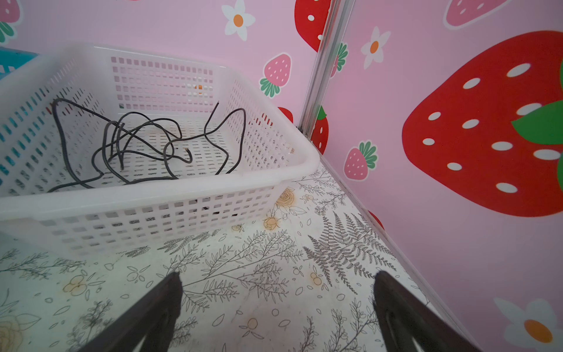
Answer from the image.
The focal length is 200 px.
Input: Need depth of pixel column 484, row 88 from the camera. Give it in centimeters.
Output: 22.1 centimeters
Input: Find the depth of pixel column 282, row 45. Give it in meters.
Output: 0.432 meters
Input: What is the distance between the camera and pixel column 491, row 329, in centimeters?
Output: 22.7 centimeters
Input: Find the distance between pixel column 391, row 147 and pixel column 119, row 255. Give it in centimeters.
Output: 38.8 centimeters
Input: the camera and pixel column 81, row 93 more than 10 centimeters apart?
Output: yes
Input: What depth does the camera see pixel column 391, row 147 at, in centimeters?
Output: 33.1 centimeters
